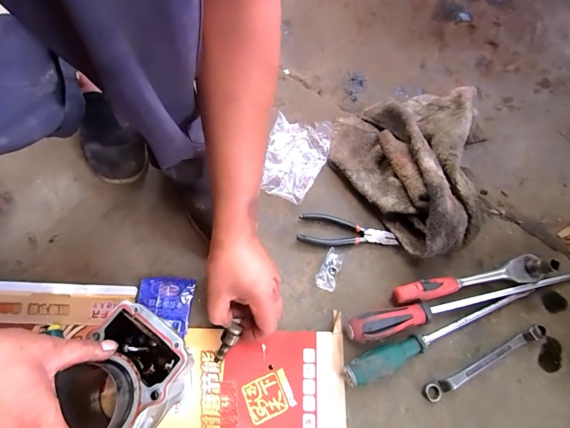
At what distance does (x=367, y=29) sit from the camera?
684 millimetres

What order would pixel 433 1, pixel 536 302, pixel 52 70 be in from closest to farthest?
pixel 52 70 → pixel 536 302 → pixel 433 1

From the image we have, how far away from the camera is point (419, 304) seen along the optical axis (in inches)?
17.09

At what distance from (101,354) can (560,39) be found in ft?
3.239

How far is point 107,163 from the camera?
1.587ft

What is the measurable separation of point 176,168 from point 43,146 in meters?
0.319

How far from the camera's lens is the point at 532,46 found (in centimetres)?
67.3

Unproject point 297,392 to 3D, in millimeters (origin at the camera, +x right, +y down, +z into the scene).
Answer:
(16, 225, 398)

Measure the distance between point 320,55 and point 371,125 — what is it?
0.211 metres

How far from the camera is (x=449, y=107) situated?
0.526m

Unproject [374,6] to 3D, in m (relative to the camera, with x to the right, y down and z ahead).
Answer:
(0.207, -0.479, 0.729)

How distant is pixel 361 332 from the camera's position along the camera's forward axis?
0.407 meters

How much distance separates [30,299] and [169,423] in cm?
25.0

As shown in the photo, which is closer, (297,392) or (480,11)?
(297,392)

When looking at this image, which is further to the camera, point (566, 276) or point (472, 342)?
point (566, 276)

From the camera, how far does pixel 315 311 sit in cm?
44.2

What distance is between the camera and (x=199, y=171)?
0.399 meters

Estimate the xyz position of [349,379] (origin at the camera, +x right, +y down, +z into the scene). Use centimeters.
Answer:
(8.1, 20.9, 39.9)

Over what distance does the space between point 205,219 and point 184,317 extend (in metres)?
0.135

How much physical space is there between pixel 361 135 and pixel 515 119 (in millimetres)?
323

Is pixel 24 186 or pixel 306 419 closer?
pixel 306 419

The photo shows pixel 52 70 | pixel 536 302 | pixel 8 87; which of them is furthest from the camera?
pixel 536 302

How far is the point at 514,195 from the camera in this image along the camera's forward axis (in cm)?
56.5
